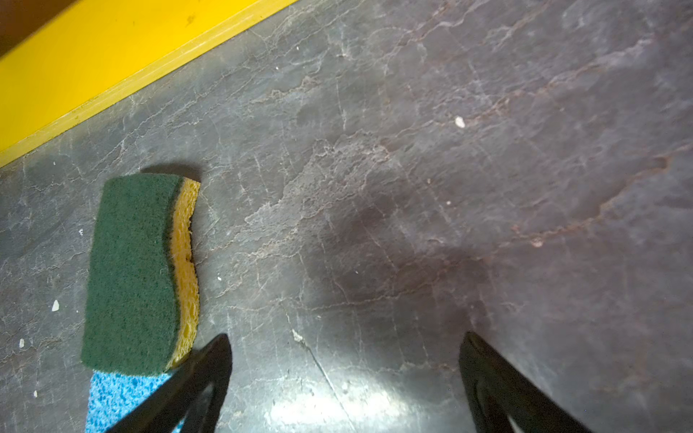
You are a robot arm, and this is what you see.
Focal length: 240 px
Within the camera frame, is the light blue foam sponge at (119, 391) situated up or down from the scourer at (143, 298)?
Down
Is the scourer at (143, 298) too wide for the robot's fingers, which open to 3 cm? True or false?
True
